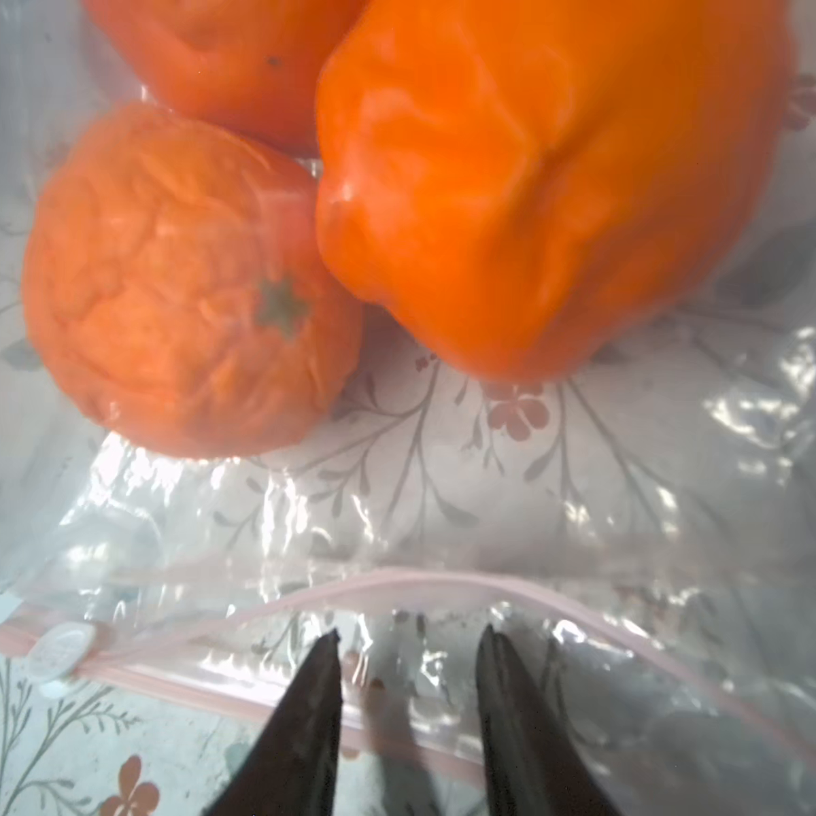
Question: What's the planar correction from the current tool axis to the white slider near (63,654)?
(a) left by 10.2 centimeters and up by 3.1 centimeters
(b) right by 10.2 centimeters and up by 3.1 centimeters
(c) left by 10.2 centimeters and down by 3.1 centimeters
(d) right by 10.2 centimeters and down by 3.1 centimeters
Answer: c

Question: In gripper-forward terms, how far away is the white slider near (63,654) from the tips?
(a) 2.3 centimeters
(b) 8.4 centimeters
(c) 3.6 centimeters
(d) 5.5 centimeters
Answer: a

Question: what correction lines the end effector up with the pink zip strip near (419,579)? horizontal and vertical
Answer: right by 0.0 centimeters and up by 0.6 centimeters

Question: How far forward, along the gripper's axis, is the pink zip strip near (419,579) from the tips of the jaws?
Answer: 1.5 centimeters

